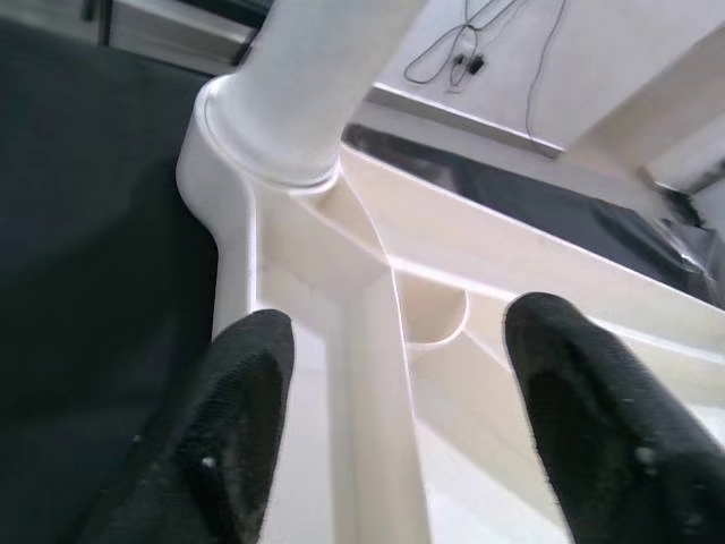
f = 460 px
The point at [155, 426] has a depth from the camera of 6.4 cm.
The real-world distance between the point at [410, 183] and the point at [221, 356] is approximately 13.0 cm.
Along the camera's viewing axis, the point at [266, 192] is 15.4 cm out.
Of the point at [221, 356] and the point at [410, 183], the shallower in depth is the point at [221, 356].
